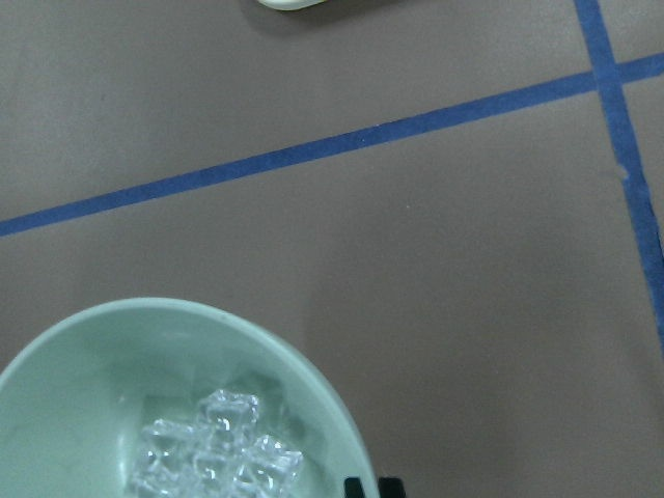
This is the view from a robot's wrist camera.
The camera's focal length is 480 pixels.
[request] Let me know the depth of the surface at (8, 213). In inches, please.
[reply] 12.0 inches
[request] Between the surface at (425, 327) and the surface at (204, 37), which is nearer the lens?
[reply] The surface at (425, 327)
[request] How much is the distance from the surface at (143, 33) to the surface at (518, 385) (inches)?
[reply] 11.3 inches
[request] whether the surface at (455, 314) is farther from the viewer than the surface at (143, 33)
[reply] Nope
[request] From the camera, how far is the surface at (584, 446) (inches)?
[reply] 8.2 inches
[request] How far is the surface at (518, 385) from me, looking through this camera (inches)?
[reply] 8.6 inches
